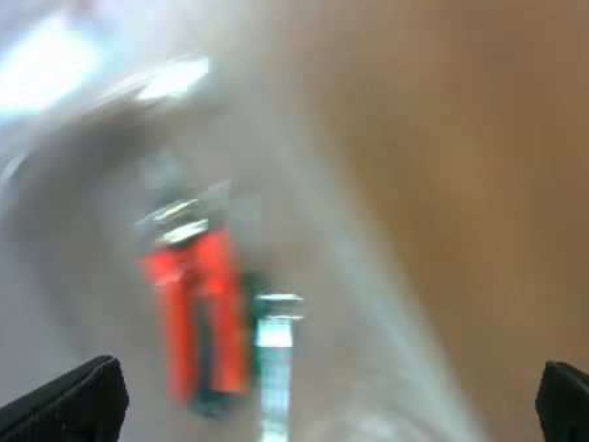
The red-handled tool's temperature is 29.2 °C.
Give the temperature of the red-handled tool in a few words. 29.2 °C
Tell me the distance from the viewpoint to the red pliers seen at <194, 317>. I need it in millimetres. about 296 millimetres
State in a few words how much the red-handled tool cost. Can't tell from the photo.
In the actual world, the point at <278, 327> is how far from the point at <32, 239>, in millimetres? about 172 millimetres
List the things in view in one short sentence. A blurry red-handled tool that looks like pliers, a slim shiny metallic item, a grey surface, a brown area and two black gripper fingertips are in view.
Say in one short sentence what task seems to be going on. The gripper seems to be moving over some hand tools, perhaps to pick one up, though the blur makes it hard to be sure.
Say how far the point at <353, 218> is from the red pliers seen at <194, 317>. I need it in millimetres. about 135 millimetres
